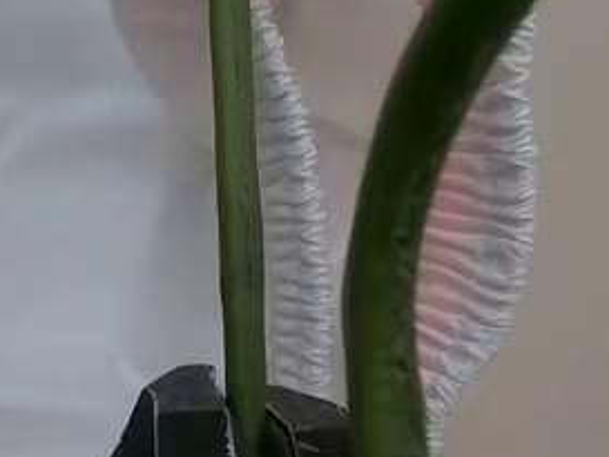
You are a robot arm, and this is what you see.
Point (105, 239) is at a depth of 234 millimetres.
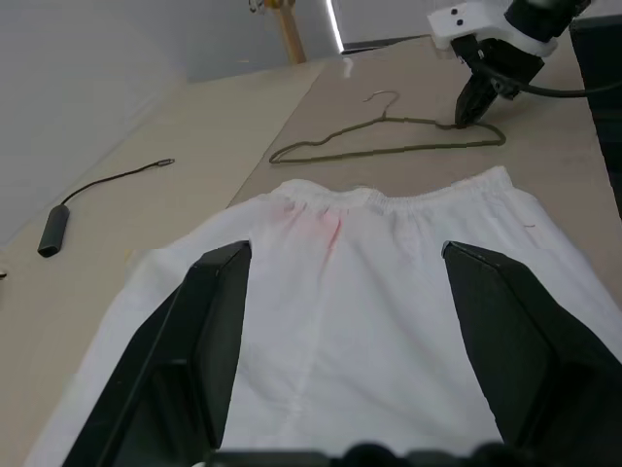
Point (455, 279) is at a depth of 99 millimetres.
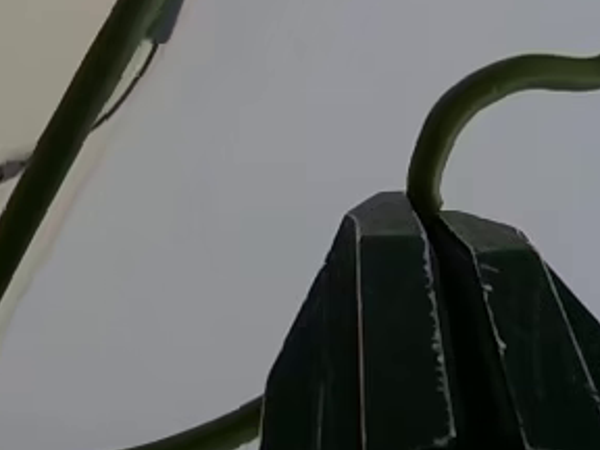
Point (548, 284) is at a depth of 71 millimetres.
